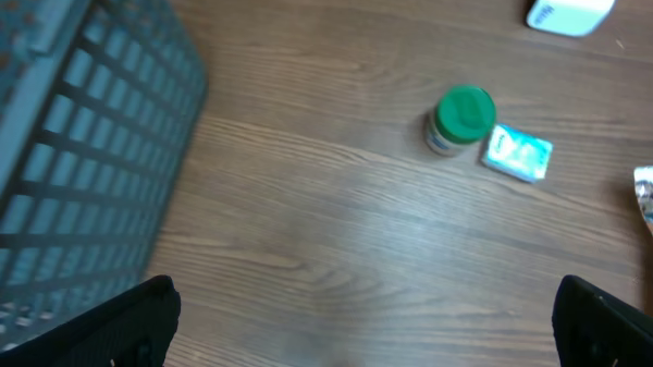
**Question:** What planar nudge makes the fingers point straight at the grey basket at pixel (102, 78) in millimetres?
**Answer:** Left: 194 millimetres, up: 17 millimetres

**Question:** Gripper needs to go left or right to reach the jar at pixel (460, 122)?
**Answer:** Right

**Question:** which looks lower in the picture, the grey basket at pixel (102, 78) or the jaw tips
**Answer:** The jaw tips

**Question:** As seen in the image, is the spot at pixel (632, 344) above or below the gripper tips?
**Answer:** Below

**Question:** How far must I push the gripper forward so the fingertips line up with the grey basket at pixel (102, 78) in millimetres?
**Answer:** 208 millimetres

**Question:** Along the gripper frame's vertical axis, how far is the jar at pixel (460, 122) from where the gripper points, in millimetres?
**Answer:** Down: 51 millimetres

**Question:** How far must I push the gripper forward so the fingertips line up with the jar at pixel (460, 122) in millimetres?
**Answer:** 307 millimetres

